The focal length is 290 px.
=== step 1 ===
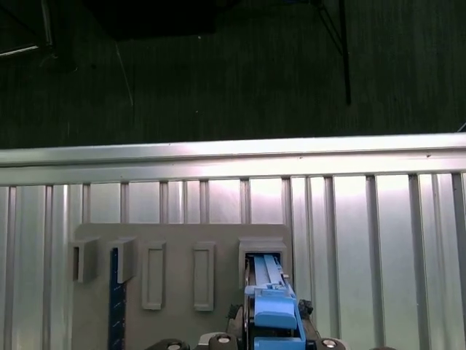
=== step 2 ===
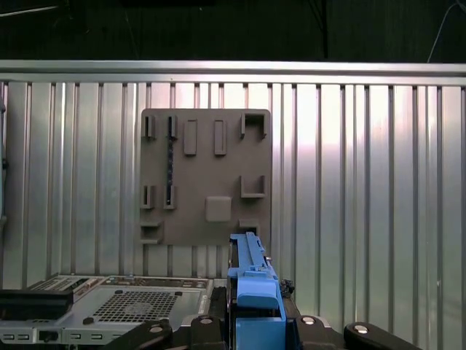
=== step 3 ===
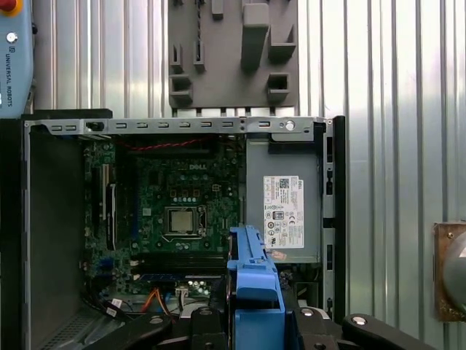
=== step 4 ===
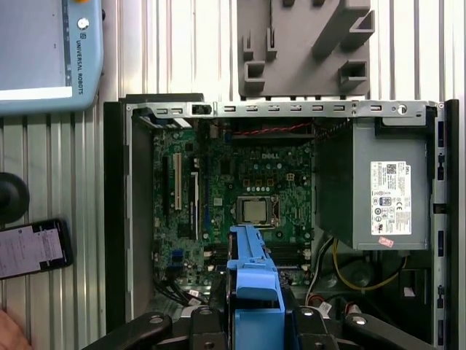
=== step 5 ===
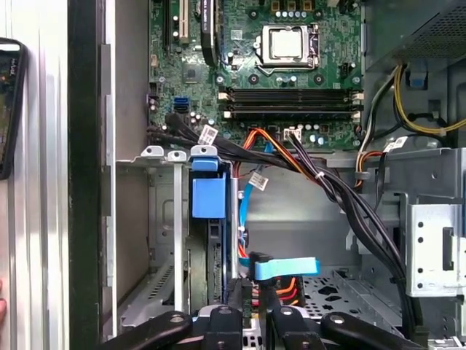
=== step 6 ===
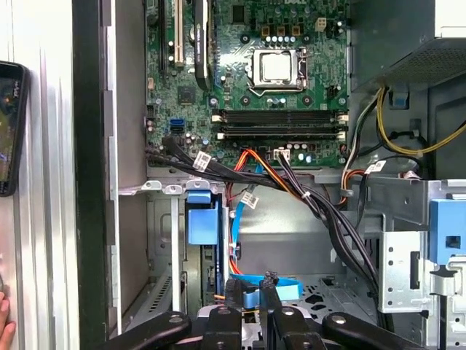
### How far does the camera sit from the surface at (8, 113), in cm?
Approximately 35.3 centimetres.

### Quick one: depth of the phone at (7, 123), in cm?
Maybe 35.4 centimetres.

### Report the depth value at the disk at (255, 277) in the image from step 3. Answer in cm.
The depth is 12.2 centimetres.

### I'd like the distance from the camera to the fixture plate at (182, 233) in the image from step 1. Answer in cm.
Looks like 26.4 centimetres.

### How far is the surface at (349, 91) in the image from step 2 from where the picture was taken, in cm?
Depth: 46.8 centimetres.

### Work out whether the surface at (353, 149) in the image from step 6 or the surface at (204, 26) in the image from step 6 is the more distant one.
I think the surface at (353, 149) in the image from step 6.

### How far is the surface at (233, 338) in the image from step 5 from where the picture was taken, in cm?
I'd estimate 8.8 centimetres.

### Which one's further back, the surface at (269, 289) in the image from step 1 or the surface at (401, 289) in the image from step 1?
Probably the surface at (401, 289) in the image from step 1.

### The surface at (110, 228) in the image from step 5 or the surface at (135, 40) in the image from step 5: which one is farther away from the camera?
The surface at (135, 40) in the image from step 5, I'd say.

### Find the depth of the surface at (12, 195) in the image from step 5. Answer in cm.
Its depth is about 34.7 centimetres.

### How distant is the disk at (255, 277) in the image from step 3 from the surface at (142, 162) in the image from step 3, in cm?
Straight line: 36.9 centimetres.

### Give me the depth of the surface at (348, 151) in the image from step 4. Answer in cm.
Approximately 31.5 centimetres.

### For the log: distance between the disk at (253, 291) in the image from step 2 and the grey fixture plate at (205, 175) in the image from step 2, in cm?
Approximately 33.9 centimetres.

